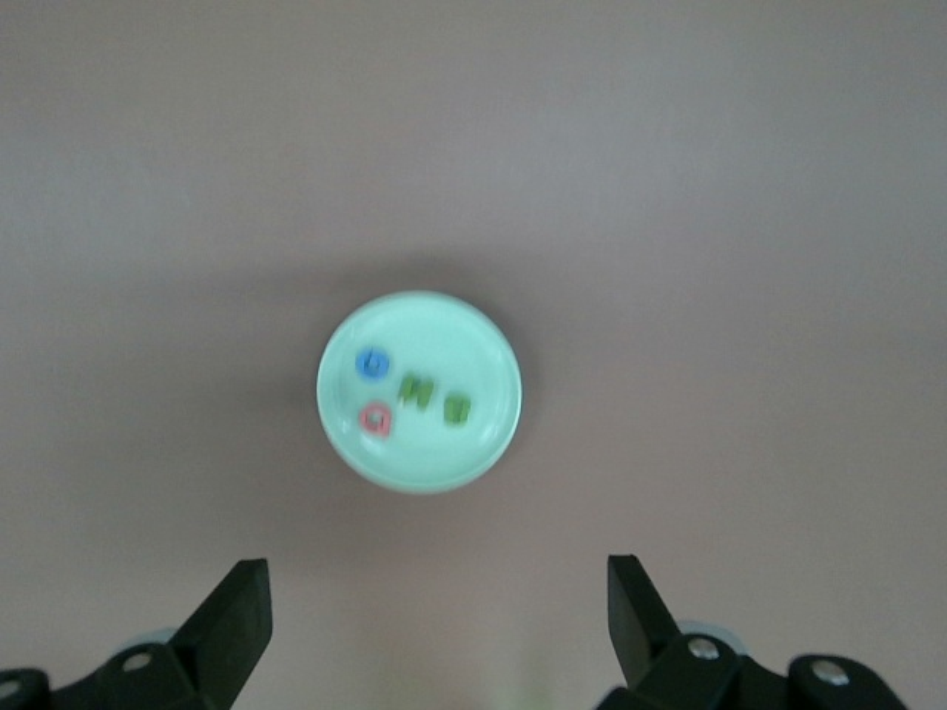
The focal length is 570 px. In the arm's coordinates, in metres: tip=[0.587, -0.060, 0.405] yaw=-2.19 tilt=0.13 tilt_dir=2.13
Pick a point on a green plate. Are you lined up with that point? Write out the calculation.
Green plate: pixel (474, 349)
Where the gripper would land: (481, 323)
Error right in the picture: about -0.007 m
Error up in the picture: about -0.027 m
Picture right, in the arm's axes = (cos(yaw), sin(yaw)) = (cos(-2.19), sin(-2.19)) = (-0.580, -0.814)
Picture up, in the arm's axes = (-sin(yaw), cos(yaw)) = (0.814, -0.580)
Move = error right * picture right + error up * picture up = -0.007 * (-0.580, -0.814) + (-0.027) * (0.814, -0.580) = (-0.018, 0.021) m
Goal = tip + move = (0.587, -0.060) + (-0.018, 0.021) = (0.569, -0.039) m
Length of the move = sqrt((-0.018)^2 + 0.021^2) = 0.028 m
Lined up (within 0.02 m)? 0.028 >= 0.02, so no
